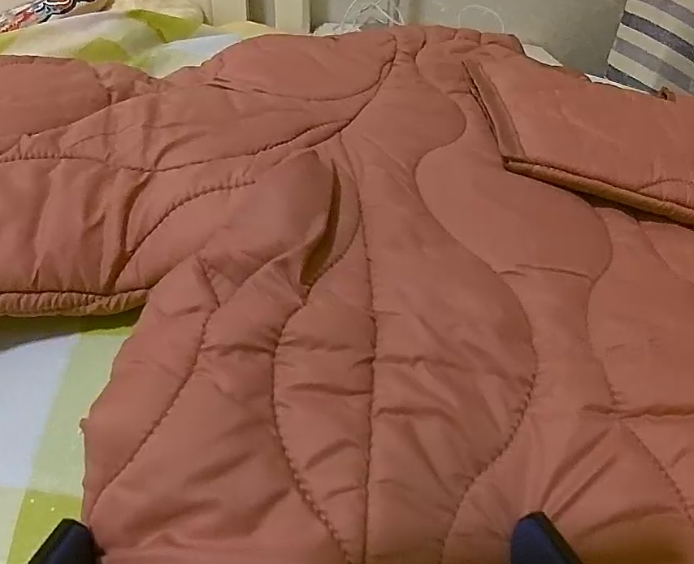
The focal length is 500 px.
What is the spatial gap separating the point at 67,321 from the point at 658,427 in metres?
0.194

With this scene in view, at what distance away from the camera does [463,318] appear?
0.140m

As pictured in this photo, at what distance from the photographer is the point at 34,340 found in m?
0.152

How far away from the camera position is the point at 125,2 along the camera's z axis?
2.635ft

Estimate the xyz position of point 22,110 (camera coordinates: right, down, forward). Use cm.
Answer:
(-15.6, -9.5, 20.4)

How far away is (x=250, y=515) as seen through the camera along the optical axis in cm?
9.1

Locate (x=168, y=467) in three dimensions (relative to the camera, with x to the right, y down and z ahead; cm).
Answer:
(-3.7, 3.8, 9.5)

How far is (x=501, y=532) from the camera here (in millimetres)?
100

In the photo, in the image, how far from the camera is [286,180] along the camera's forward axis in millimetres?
167

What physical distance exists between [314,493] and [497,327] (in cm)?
7.3

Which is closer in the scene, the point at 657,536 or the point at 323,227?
the point at 657,536

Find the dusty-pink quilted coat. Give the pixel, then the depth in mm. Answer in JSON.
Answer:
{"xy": [386, 305], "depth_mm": 140}

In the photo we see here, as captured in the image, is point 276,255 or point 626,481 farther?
point 276,255

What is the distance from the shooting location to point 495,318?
0.468 feet

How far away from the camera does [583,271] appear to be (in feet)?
0.548

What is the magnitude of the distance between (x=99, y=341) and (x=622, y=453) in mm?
163

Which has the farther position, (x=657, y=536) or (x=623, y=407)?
(x=623, y=407)

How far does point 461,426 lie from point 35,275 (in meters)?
0.141

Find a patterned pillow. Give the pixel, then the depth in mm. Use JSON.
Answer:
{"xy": [45, 4], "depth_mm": 657}
